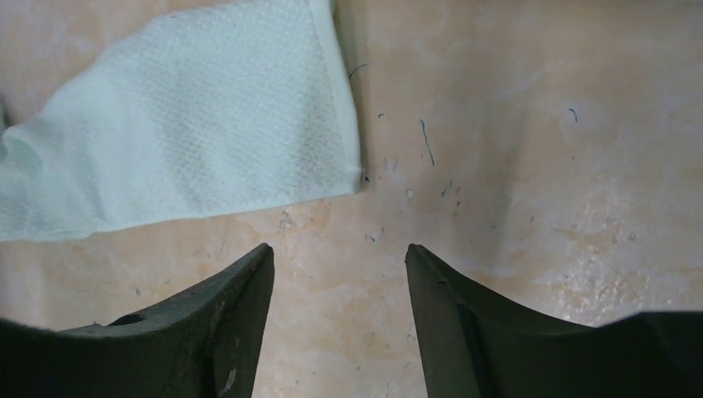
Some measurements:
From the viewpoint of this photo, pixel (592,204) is 159 millimeters away.
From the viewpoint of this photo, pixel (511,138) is 169 millimeters away.
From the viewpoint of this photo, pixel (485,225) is 179 millimeters away.
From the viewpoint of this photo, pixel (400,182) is 194 millimeters away.
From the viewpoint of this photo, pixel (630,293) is 158 millimeters away.
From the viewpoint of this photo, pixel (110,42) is 271 millimeters away.
